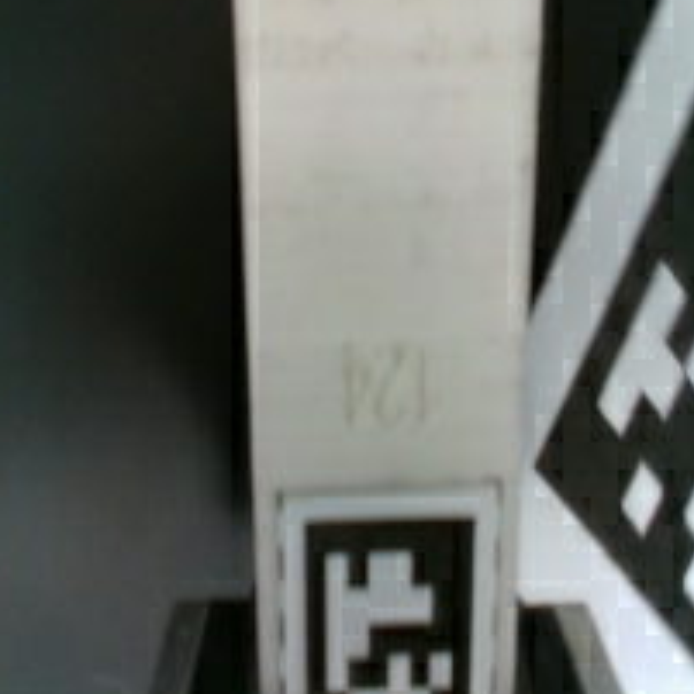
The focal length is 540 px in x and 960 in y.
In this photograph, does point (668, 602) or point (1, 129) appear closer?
point (1, 129)

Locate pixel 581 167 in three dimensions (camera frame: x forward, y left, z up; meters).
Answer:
(0.093, -0.040, 0.017)

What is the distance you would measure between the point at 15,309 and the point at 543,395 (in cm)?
9.0

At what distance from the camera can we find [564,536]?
0.343 ft

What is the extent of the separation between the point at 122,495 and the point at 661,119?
0.099 meters

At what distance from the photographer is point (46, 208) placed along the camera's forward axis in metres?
0.086

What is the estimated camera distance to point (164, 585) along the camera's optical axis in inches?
3.86

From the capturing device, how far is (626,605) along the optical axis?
0.109 meters

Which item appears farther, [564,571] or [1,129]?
[564,571]

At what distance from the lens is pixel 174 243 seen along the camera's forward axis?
0.290 ft

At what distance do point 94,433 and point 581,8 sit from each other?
0.090 meters

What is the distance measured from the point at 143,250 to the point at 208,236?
0.010 metres

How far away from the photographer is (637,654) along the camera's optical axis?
0.364 ft

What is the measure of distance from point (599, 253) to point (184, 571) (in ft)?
0.262

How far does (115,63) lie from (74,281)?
21mm

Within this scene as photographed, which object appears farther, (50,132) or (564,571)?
(564,571)

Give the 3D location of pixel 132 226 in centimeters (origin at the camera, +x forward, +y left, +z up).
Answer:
(8.7, 3.4, 1.1)

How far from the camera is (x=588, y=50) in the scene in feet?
0.296

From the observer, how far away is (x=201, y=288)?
0.090m

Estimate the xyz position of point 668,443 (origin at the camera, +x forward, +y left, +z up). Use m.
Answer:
(0.103, -0.061, -0.010)

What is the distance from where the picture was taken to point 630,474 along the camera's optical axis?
4.09 inches
